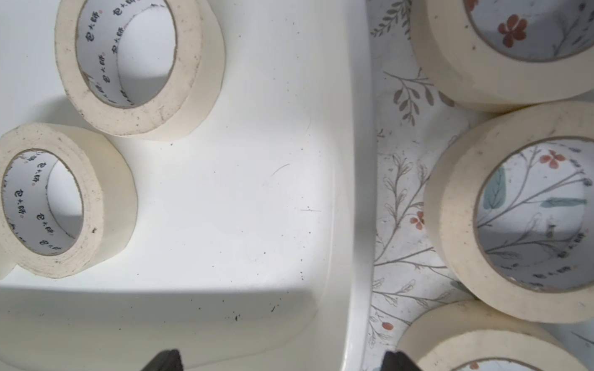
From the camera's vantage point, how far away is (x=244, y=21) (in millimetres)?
217

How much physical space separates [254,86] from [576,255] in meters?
0.238

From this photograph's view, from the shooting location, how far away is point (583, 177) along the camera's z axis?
0.615 ft

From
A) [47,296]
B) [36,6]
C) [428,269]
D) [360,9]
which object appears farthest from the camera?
[47,296]

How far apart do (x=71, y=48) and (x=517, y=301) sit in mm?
338

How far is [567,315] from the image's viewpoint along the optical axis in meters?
0.162

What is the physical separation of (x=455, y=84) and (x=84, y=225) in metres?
0.277

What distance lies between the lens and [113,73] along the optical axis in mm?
234

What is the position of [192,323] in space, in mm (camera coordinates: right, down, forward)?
(-92, 112, 235)

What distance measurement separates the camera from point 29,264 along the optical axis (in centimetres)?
22.2

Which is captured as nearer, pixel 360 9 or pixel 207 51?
pixel 360 9

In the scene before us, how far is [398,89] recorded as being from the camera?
20.5 centimetres

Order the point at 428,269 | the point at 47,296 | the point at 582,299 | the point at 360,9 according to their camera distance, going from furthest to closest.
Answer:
1. the point at 47,296
2. the point at 428,269
3. the point at 582,299
4. the point at 360,9

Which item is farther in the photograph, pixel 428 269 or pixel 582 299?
pixel 428 269

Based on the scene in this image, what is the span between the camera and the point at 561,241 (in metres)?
0.193

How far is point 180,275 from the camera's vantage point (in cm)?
23.7

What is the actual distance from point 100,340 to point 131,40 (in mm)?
243

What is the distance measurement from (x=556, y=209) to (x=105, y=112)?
316 mm

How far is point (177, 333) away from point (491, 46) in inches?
11.38

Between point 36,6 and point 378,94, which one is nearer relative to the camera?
point 378,94

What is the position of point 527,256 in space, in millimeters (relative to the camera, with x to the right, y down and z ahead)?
(157, 46, 197)

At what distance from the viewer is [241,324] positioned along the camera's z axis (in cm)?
22.7

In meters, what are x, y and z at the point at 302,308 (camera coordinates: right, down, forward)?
(0.004, 0.091, 0.217)
